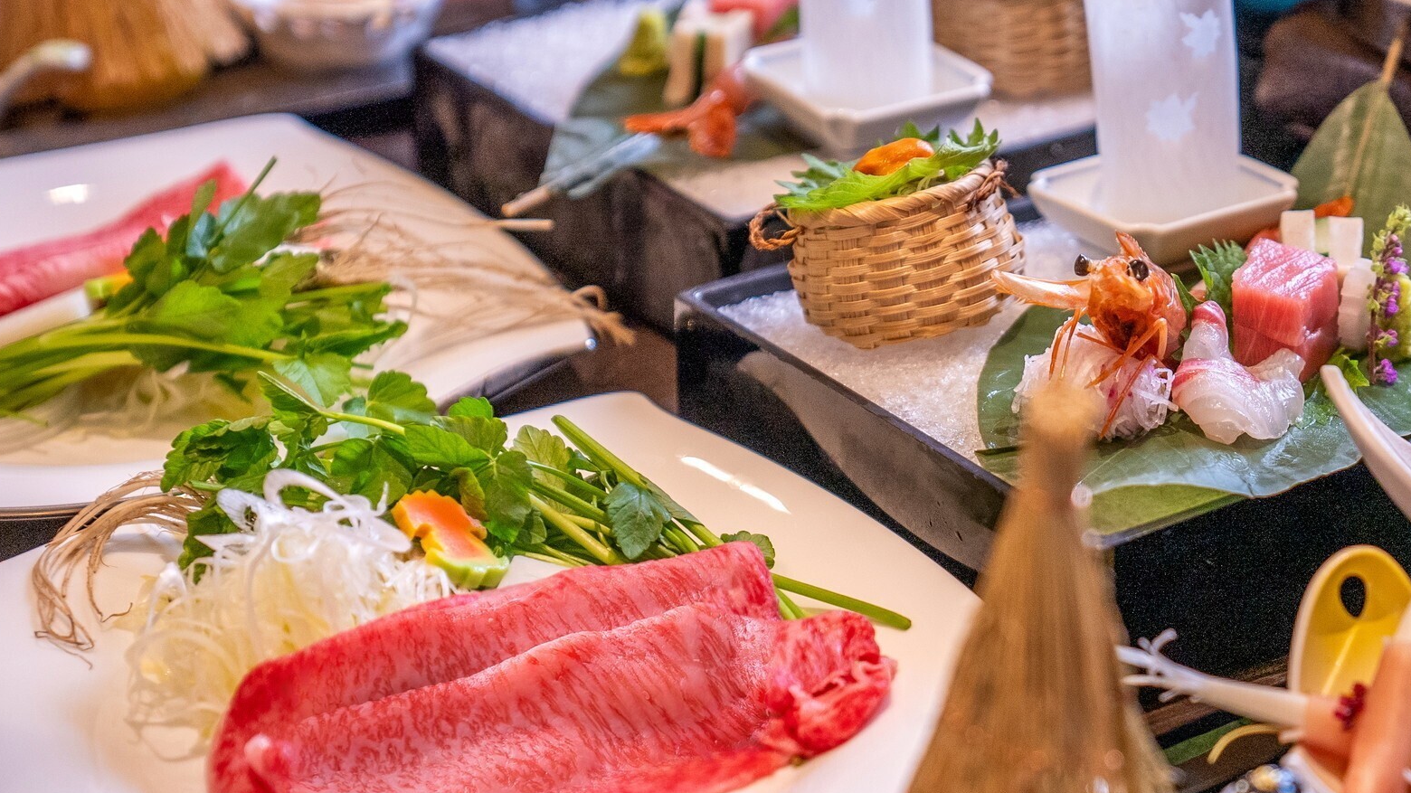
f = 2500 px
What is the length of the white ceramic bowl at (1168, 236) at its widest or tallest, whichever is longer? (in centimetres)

8.7 cm

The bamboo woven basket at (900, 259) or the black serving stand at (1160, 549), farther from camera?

the bamboo woven basket

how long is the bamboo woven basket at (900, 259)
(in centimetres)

7.6 cm

